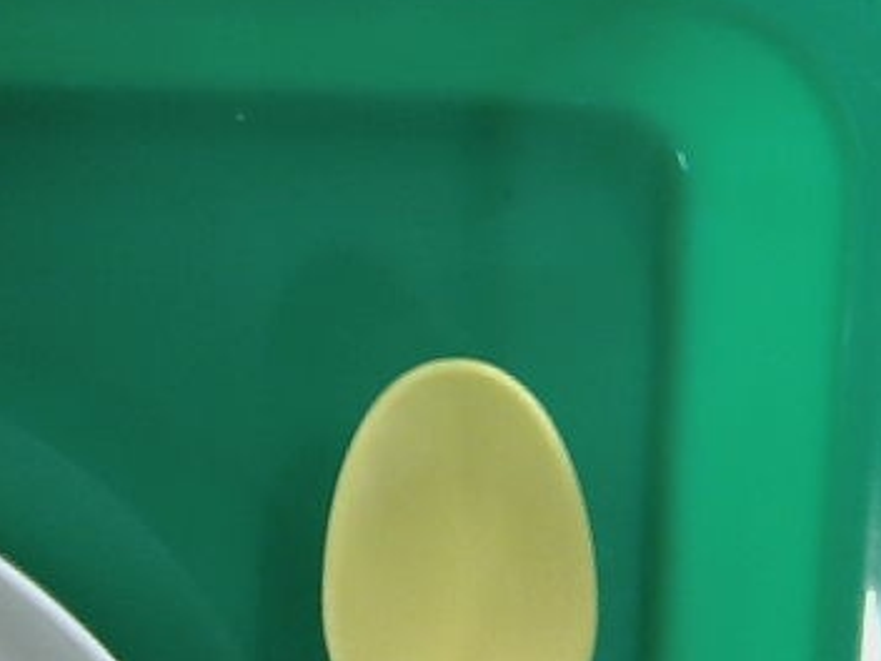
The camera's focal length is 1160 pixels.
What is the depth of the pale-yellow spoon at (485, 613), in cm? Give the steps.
True size ≈ 3.5 cm
Opposite edges: (324, 613), (594, 613)
Size in the image = 594 − 324 = 270 px
Distance = focal length × true size / size in the image = 1160 × 3.5 / 270 = 15.0 cm
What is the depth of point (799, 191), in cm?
15.1
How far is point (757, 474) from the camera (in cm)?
16.0
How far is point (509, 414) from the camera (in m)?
0.152
